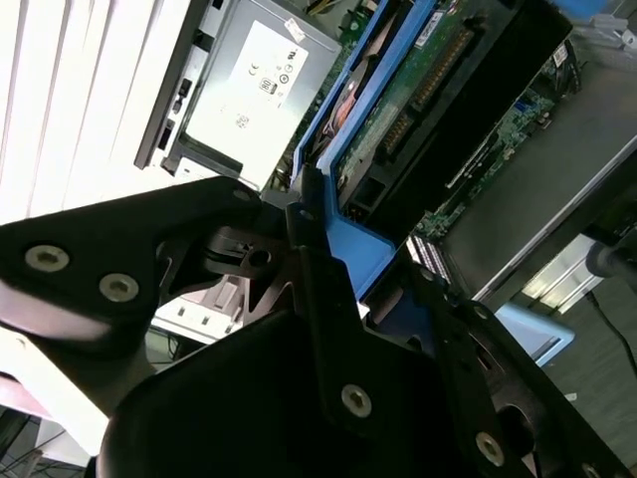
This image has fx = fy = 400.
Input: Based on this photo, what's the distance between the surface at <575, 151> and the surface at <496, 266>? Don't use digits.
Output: thirteen centimetres
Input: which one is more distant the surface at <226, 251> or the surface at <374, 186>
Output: the surface at <374, 186>
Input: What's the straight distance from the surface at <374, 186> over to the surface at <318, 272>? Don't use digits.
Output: five centimetres
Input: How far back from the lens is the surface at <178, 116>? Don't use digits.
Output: twenty-nine centimetres
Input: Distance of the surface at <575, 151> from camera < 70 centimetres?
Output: yes
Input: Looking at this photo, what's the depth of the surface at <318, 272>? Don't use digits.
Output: nine centimetres
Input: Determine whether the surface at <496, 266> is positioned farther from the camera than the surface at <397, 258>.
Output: yes
